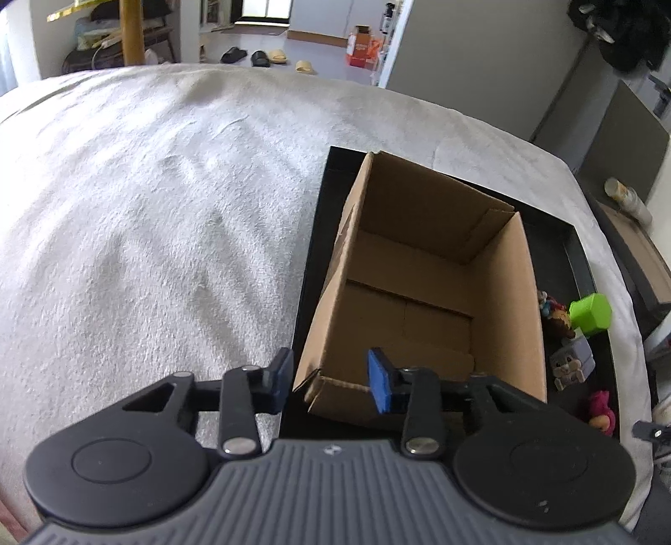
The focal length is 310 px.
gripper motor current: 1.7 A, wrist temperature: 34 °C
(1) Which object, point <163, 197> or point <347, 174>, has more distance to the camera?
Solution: point <347, 174>
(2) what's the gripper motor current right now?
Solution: The gripper motor current is 1.7 A.
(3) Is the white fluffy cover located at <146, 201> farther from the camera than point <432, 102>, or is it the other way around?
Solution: point <432, 102>
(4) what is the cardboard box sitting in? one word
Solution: Tray
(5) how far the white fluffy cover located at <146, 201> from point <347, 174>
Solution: 25.1 centimetres
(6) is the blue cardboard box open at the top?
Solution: It's open, but the cardboard box is brown, not blue.
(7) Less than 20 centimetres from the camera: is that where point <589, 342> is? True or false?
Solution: false
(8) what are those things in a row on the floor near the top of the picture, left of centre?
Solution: They're slippers, a dark pair and a tan pair.
